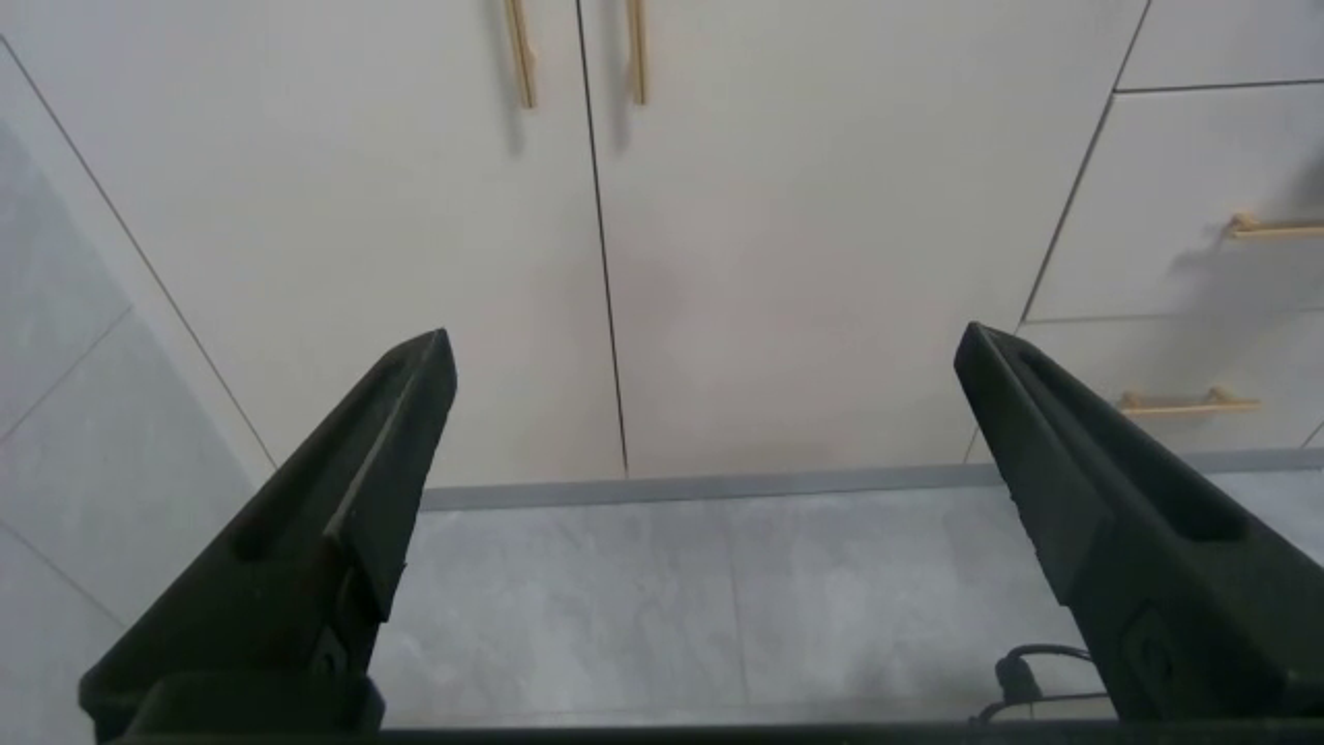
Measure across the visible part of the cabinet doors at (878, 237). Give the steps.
Actual span ≈ 40.1 cm
Edges: (607, 237), (1047, 237)
Span in pixels = 1047 - 607 = 440 px
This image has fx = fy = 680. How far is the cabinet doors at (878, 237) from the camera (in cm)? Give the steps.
Distance from the camera = focal length × actual span / span in pixels = 680 × 40.1 / 440 = 62.0 cm
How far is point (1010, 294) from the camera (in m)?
0.658
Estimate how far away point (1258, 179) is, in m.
0.585
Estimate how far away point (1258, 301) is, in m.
0.681
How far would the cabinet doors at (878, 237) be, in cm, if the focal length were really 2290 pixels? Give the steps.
Distance from the camera = focal length × actual span / span in pixels = 2290 × 40.1 / 440 = 208.7 cm
